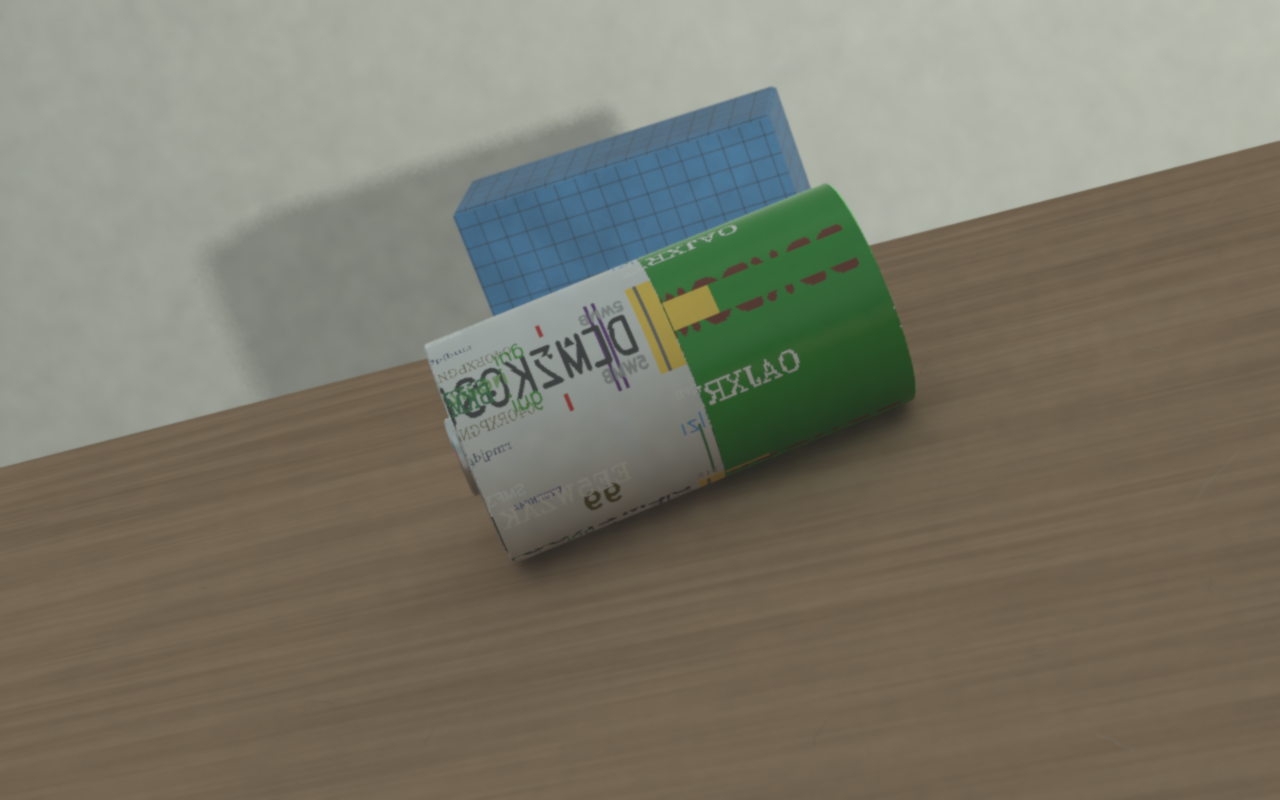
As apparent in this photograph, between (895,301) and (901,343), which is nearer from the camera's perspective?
(901,343)

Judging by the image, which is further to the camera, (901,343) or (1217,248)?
(1217,248)

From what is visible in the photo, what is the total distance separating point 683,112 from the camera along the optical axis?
10.048ft

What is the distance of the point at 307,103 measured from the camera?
3191 mm

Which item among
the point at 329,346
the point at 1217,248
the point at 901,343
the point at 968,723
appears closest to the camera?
the point at 968,723

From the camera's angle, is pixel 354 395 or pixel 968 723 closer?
pixel 968 723

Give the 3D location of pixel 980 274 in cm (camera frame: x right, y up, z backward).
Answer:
(5.4, 2.0, -37.3)

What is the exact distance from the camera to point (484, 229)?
2.363 metres

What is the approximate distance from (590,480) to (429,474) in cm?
6.6

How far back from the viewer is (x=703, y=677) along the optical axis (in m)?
0.283

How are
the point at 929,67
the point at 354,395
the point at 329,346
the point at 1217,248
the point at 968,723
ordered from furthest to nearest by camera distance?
the point at 329,346, the point at 929,67, the point at 354,395, the point at 1217,248, the point at 968,723

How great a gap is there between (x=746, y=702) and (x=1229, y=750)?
6.2 centimetres

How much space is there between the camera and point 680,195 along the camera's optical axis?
232.5 cm

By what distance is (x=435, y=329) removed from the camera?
329.5 cm

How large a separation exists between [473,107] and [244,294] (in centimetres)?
46.5

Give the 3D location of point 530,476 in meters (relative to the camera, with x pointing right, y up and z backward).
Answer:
(-0.015, -0.010, -0.316)

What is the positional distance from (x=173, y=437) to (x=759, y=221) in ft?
0.526

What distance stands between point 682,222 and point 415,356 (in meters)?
1.055

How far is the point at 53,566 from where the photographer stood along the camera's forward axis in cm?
40.1

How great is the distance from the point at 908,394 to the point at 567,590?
0.054 meters

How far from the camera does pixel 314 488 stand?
39.1 cm

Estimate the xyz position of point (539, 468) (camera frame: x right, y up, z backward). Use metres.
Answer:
(-0.013, -0.009, -0.316)

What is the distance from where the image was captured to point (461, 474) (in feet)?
1.223
